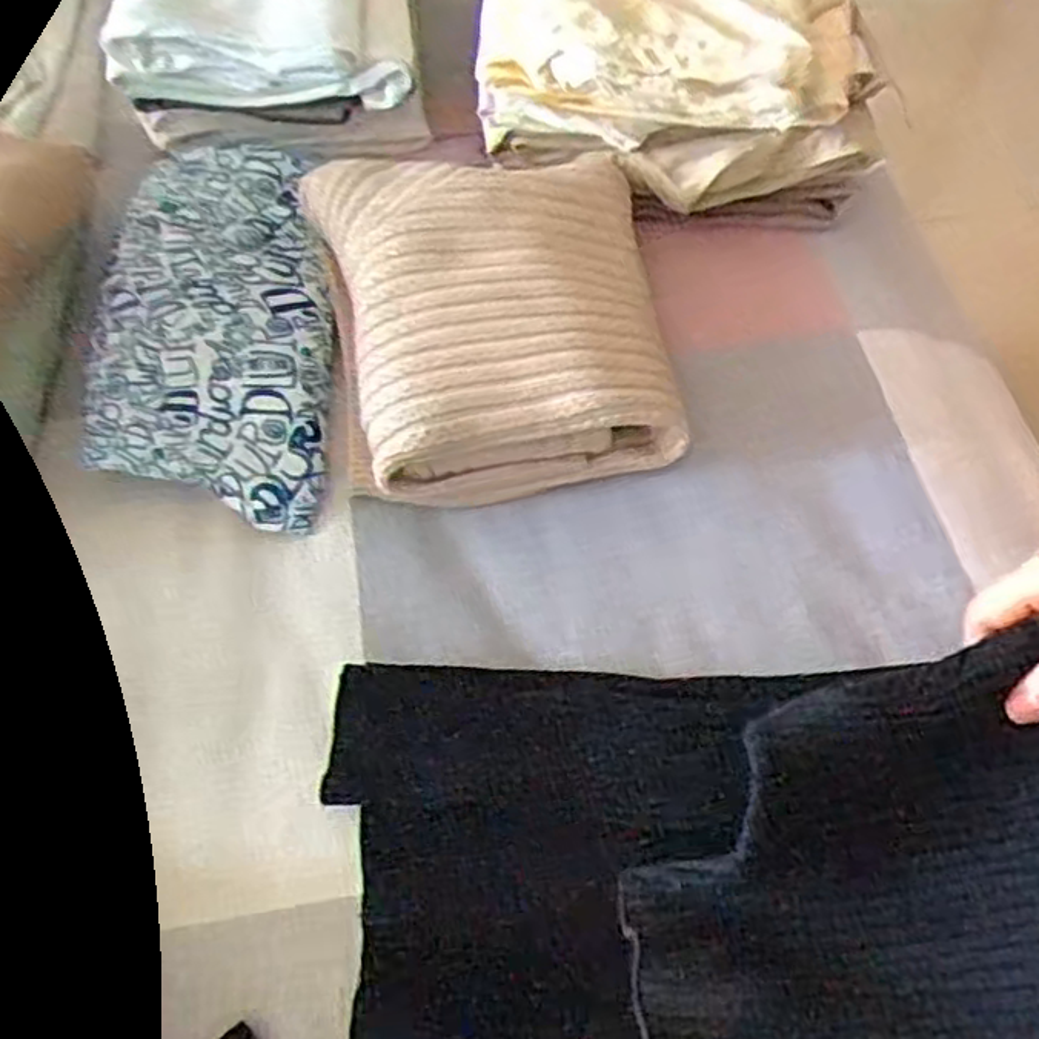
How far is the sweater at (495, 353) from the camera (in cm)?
56.0
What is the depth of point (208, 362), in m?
0.56
